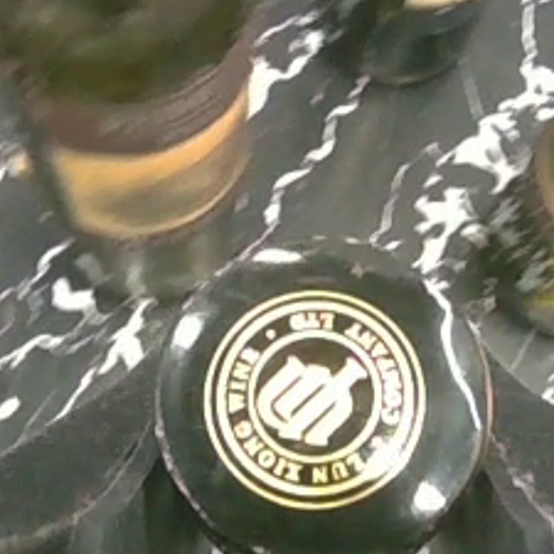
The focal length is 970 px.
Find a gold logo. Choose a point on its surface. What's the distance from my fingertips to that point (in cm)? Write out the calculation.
Where the fingertips would meet: pixel (324, 330), depth ≈ 14.9 cm
Gold logo: pixel (313, 377), depth ≈ 8.7 cm
Forward = object depth − fingertip depth = 8.7 − 14.9 = -6.2 cm
Right of the fingertips ≈ 0.0 cm
Down from the fingertips ≈ -0.4 cm
Total distance = √(forward² + right² + down²) = √((-6.2)² + 0.0² + (-0.4)²) = 6.2 cm
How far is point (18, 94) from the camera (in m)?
0.23
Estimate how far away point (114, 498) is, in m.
0.08
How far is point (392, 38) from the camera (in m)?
0.39
